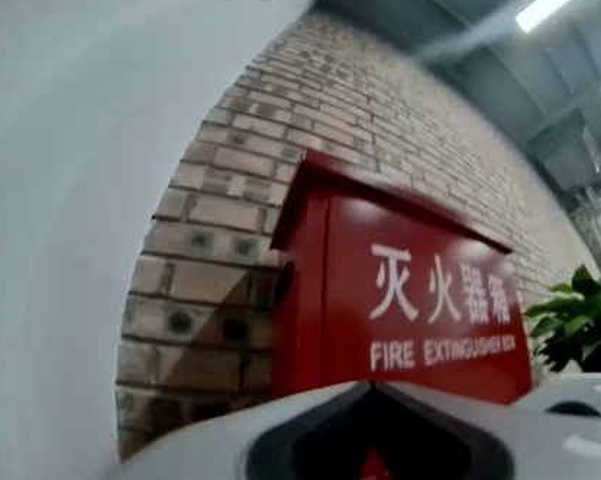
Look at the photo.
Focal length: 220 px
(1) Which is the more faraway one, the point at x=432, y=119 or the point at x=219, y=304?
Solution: Farther: the point at x=432, y=119
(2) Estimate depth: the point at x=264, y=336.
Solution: Maybe 0.302 meters.
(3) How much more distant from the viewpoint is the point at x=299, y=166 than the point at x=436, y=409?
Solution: 0.131 meters.
